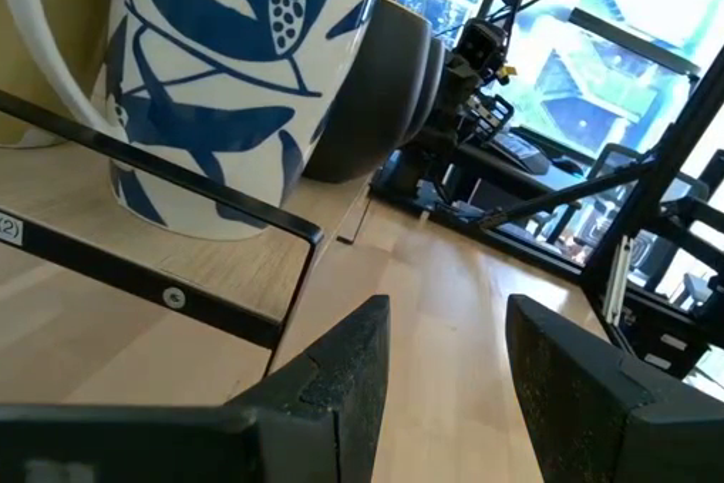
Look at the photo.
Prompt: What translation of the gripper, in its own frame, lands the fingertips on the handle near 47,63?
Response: 4.5 inches left, then 2.2 inches up, then 1.8 inches forward

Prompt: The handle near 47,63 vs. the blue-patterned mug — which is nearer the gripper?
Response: the blue-patterned mug

